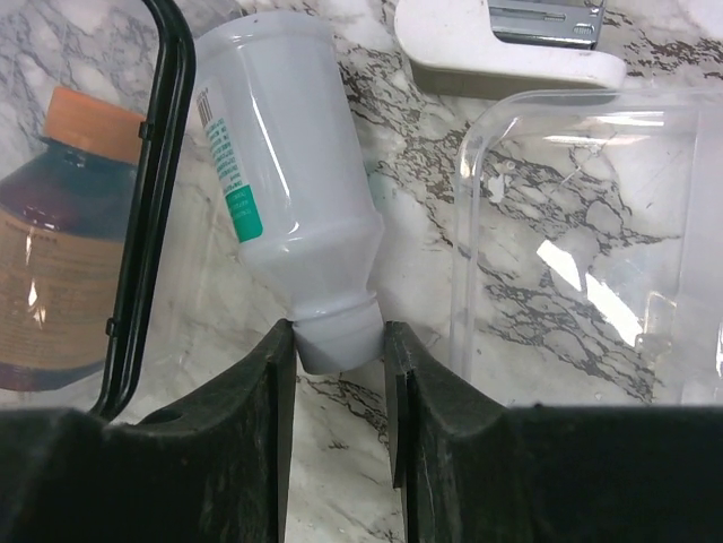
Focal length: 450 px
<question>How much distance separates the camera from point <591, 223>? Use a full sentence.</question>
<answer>Along the camera's viewing axis, point <591, 223> is 5.7 inches out.</answer>
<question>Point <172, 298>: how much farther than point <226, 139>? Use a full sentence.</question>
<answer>The depth of point <172, 298> exceeds that of point <226, 139> by 2.2 inches.</answer>
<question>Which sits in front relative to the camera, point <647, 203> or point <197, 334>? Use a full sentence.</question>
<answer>Out of point <647, 203> and point <197, 334>, closest to the camera is point <647, 203>.</answer>
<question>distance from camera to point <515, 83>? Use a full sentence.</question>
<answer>Point <515, 83> is at a depth of 4.9 inches.</answer>
